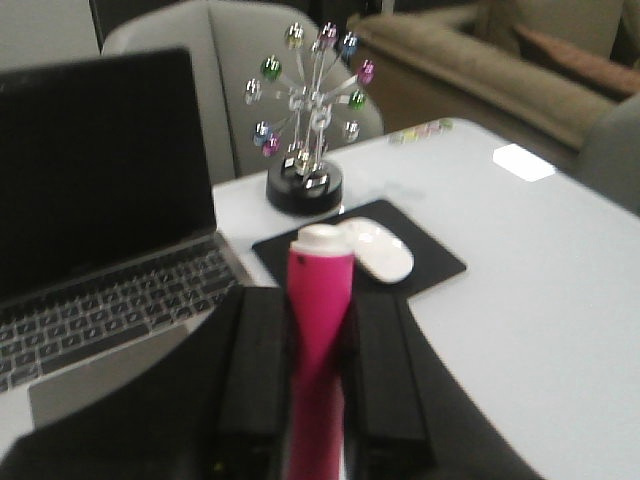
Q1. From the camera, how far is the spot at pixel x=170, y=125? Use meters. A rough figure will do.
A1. 0.52 meters

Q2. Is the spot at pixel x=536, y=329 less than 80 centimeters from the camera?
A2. yes

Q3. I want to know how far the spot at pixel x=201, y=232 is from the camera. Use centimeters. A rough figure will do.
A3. 59 centimeters

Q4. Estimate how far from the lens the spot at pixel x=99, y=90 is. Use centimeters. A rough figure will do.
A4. 47 centimeters

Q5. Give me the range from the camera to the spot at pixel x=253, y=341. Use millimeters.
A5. 94 millimeters

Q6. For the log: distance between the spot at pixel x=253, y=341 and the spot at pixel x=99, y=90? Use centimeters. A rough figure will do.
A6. 45 centimeters

